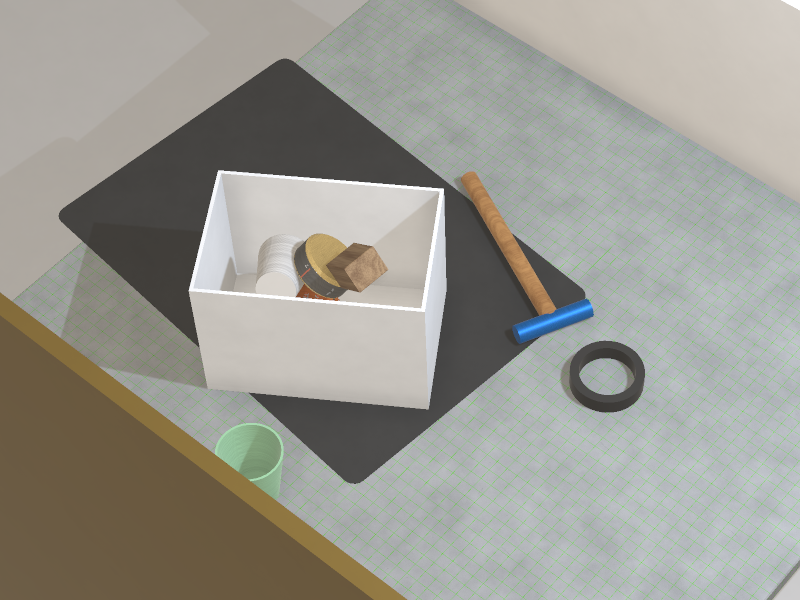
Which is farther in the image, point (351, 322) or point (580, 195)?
point (580, 195)

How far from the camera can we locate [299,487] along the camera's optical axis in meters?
2.619

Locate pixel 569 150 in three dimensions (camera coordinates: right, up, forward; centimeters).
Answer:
(24.8, 21.9, 294.6)

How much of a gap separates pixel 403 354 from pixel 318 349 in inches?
4.38

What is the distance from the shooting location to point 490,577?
2531mm

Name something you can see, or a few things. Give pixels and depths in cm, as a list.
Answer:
- hammer [524, 271]: 278.4 cm

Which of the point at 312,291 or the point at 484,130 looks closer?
the point at 312,291

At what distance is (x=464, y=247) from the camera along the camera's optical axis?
284.5cm

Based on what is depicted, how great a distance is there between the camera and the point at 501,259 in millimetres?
2830

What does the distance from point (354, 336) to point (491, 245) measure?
355 millimetres

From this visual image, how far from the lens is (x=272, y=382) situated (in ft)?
8.799

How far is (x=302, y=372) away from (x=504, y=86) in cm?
62.7

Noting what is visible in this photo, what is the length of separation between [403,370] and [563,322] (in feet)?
0.839

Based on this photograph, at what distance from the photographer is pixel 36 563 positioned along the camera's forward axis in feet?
8.636

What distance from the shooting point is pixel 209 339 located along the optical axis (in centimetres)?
262.0

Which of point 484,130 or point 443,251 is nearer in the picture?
point 443,251

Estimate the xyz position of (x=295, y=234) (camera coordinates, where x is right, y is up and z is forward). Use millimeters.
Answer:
(-142, 89, 2737)

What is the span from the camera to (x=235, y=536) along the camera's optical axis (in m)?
2.007
